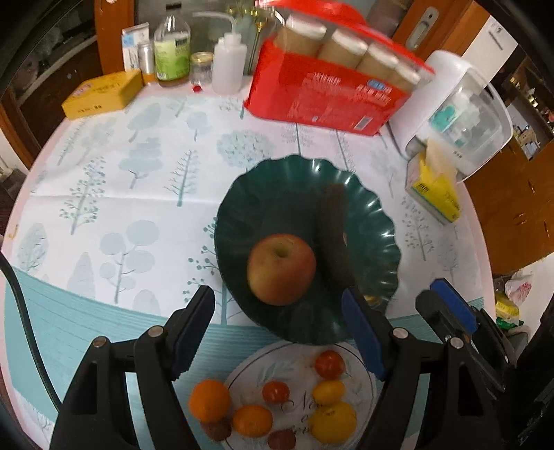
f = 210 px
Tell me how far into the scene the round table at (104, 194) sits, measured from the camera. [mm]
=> 220 mm
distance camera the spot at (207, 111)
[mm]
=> 317 mm
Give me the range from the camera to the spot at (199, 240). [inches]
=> 9.1 in
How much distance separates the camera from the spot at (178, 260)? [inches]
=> 8.6 in
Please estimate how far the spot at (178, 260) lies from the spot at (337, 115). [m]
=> 0.345 m
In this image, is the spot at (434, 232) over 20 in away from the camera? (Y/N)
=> N
